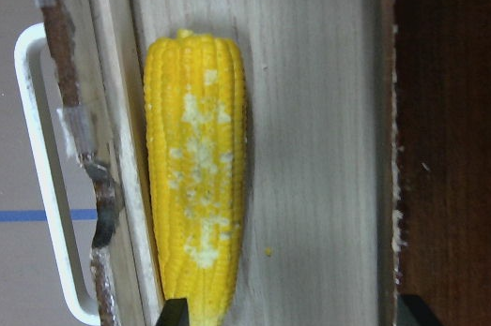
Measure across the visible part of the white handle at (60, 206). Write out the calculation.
Real size: about 16.0 cm
Edge pixels: (26, 29), (82, 321)
Size in the image = sqrt((82 - 26)^2 + (321 - 29)^2) = 297 px
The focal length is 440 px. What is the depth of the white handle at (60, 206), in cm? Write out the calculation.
Distance = focal length * real size / size in the image = 440 * 16.0 / 297 = 23.7 cm
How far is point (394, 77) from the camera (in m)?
0.166
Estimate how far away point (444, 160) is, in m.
0.174
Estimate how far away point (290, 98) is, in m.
0.254
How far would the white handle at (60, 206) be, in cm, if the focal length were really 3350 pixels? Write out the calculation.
Distance = focal length * real size / size in the image = 3350 * 16.0 / 297 = 180.5 cm
